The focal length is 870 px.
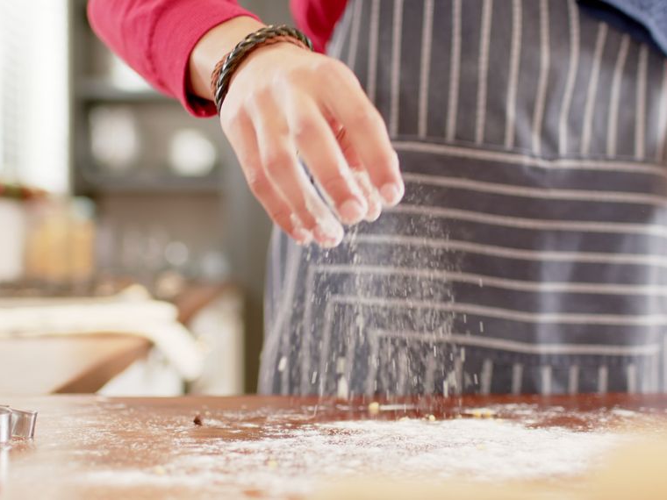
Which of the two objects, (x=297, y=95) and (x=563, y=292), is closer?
(x=297, y=95)

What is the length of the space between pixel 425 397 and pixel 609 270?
1.00ft

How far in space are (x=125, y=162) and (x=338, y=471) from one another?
3.07m

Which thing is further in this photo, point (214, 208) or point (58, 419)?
point (214, 208)

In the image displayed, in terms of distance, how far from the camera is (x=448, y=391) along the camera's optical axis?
945 mm

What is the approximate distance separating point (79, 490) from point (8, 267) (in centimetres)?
236

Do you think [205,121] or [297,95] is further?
[205,121]

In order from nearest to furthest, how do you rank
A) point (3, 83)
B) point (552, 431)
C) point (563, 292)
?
1. point (552, 431)
2. point (563, 292)
3. point (3, 83)

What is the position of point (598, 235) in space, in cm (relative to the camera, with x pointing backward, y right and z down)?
(-101, 31, -2)

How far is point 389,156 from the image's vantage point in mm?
604

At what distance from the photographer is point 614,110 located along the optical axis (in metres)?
1.04

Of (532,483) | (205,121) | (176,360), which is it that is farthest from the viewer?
(205,121)

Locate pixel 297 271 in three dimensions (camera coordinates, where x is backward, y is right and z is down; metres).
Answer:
(-1.01, -0.04, 0.02)

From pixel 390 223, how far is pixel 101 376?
0.40 meters

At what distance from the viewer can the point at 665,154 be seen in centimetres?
109

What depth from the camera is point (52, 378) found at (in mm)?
955

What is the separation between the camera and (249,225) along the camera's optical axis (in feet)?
9.53

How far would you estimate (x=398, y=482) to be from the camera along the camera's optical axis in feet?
1.78

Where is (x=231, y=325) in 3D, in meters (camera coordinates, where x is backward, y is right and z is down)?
(-2.87, -0.34, 0.25)

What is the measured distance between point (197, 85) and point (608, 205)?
1.65 ft

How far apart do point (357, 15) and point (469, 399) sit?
473mm

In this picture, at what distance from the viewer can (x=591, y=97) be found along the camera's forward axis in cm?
104

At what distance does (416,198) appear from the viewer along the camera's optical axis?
38.2 inches
